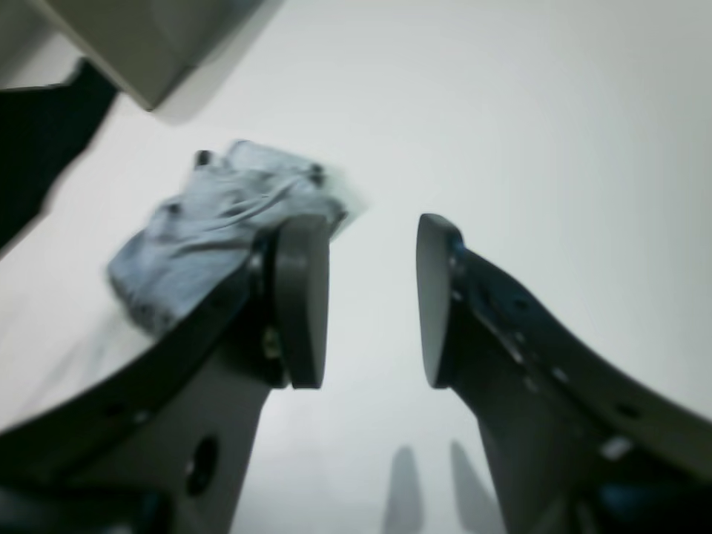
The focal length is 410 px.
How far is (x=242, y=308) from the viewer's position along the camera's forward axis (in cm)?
8.3

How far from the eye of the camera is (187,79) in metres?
0.570

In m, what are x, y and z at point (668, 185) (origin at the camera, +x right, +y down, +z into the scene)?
(0.218, -0.057, 0.264)

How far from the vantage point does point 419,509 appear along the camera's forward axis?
0.234 metres

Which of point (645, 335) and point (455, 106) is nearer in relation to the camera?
point (645, 335)

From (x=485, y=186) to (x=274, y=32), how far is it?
396 millimetres

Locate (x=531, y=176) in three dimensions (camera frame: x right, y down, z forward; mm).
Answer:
(139, -72, 310)

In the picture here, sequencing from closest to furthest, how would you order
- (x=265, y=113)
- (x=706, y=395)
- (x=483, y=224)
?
1. (x=706, y=395)
2. (x=483, y=224)
3. (x=265, y=113)

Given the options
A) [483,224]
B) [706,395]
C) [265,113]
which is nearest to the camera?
[706,395]

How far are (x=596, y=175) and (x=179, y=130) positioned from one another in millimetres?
464

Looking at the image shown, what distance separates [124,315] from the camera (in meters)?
0.397

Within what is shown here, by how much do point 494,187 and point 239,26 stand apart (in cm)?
47.4

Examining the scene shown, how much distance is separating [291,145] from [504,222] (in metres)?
0.241

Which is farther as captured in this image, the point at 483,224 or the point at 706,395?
the point at 483,224

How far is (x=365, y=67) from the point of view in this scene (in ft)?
1.476

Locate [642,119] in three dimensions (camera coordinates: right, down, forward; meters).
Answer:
(0.223, -0.115, 0.296)

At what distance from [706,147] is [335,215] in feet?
0.931

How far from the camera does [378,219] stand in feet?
1.127

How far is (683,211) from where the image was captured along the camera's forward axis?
9.92 inches

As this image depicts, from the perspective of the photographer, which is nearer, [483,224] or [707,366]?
[707,366]

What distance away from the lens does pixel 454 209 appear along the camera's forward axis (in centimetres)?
32.2

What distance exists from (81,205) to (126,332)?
217 millimetres

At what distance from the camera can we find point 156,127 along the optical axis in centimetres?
53.6
